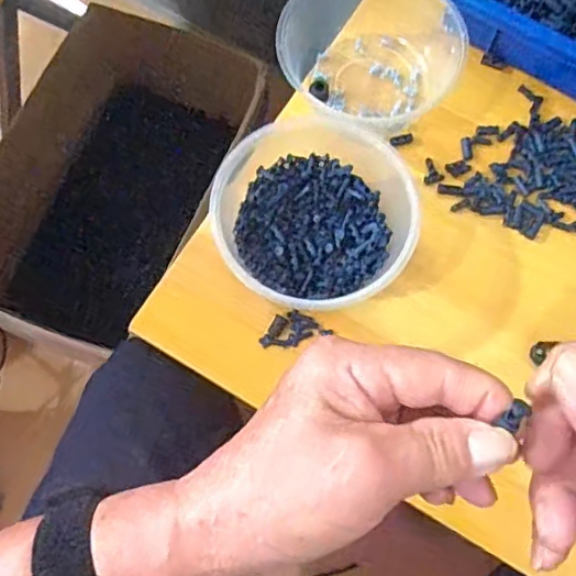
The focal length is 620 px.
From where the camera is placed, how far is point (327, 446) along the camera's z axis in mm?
209

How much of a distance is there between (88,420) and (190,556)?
10.99 inches

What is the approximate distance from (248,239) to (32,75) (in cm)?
62.4

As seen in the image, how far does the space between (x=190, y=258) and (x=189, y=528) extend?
0.296 m

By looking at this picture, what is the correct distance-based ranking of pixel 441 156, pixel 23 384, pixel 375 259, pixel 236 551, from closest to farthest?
pixel 236 551, pixel 375 259, pixel 441 156, pixel 23 384

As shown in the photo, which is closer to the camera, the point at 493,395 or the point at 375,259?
the point at 493,395

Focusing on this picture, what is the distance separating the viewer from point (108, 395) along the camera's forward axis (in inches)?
18.55

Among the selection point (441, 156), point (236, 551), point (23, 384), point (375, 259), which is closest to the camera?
point (236, 551)

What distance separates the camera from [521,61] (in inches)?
20.50

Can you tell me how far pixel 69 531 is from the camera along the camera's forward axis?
225mm

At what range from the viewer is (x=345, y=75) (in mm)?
533

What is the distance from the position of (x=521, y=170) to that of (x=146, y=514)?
0.403 meters

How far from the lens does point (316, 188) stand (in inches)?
18.67

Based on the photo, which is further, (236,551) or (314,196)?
(314,196)

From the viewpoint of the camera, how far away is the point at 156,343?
473 millimetres

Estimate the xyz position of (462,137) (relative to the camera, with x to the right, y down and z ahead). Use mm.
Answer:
(142, -122, 507)

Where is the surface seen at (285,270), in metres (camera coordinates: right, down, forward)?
(-0.002, -0.012, 0.453)

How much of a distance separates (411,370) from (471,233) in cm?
28.9

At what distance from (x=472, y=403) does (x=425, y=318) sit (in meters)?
0.243

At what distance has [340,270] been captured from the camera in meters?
0.458

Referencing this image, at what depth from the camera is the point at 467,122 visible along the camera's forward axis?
512 mm

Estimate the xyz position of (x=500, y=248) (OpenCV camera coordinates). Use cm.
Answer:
(16.5, -3.0, 47.9)

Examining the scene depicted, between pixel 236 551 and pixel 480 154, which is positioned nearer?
pixel 236 551
